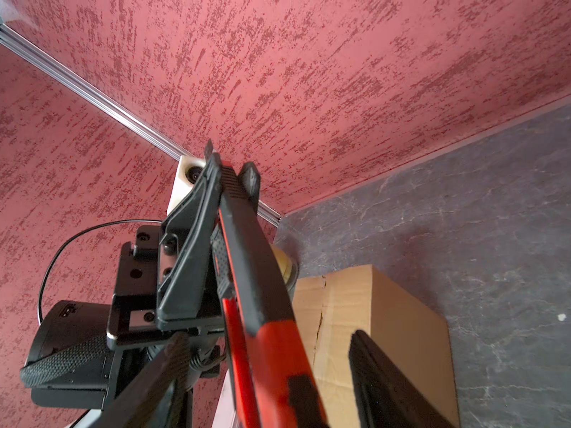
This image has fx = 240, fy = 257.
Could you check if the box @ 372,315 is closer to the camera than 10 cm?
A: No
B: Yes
A

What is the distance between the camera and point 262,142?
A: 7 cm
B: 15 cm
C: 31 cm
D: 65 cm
D

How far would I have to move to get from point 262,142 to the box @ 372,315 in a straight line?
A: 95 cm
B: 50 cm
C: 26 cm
B

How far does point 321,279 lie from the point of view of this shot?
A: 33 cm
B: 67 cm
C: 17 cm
A

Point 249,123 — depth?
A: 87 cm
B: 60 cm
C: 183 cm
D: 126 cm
B

